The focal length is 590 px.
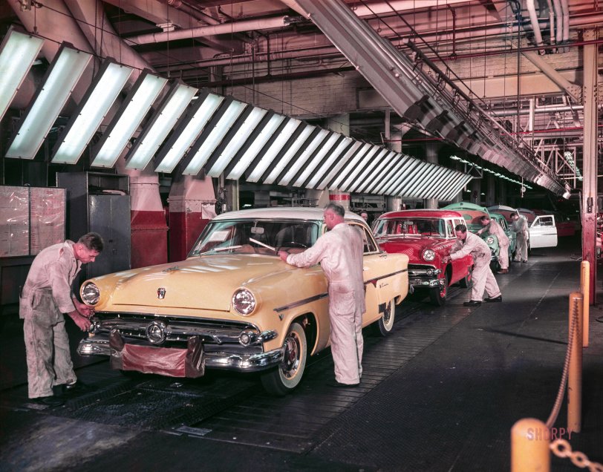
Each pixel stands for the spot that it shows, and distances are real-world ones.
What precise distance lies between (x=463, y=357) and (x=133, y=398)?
388 cm

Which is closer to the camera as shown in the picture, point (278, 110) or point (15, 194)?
point (15, 194)

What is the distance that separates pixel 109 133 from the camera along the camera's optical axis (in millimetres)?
11148

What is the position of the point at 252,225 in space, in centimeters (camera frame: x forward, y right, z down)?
(699, -57, -13)

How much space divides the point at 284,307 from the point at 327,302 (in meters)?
1.03

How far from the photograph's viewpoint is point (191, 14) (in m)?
13.9

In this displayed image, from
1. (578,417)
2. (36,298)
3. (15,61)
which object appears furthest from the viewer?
(15,61)

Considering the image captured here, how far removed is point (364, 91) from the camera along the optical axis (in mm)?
17703

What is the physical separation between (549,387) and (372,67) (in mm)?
5865

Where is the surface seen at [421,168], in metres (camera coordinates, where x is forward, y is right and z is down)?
(29.23, 5.90, -3.34)

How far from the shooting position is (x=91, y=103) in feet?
34.4

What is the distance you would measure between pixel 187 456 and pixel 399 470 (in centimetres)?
151

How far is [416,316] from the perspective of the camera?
10.3m

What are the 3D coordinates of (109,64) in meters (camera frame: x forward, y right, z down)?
(10.09, -3.26, -2.91)

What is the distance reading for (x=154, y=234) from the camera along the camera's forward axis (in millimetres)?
13750

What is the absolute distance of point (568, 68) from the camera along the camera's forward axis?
14328 mm

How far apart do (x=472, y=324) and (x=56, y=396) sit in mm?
6227

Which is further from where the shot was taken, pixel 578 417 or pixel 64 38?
pixel 64 38

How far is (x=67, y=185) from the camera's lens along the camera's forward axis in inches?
443

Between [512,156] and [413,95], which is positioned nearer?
[413,95]

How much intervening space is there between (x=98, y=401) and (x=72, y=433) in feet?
2.86

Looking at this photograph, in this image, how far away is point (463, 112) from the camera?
13133 mm

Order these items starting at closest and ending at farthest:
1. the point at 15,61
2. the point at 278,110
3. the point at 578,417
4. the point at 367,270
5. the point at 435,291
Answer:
1. the point at 578,417
2. the point at 367,270
3. the point at 15,61
4. the point at 435,291
5. the point at 278,110
